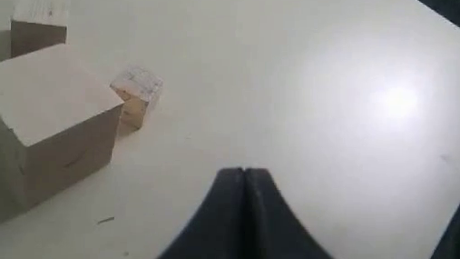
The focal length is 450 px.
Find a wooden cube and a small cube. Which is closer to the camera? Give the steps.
Wooden cube: at (44, 118), depth ≈ 31.3 cm
Small cube: at (137, 84), depth ≈ 42.0 cm
Compare the depths: 31.3 < 42.0
Closer: wooden cube
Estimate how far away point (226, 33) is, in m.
0.60
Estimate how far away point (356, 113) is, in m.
0.56
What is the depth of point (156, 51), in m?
0.53
